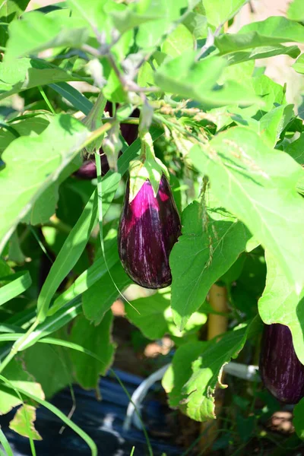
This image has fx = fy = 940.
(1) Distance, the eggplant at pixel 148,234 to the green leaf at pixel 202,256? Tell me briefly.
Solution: ~7.7 centimetres
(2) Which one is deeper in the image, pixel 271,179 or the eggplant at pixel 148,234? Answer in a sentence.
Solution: The eggplant at pixel 148,234 is the farther one.
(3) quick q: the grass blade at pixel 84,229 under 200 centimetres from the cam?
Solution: yes
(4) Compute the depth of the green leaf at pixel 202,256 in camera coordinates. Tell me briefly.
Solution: Approximately 115.6 centimetres.
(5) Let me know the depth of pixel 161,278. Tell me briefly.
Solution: 115.7 centimetres, roughly.
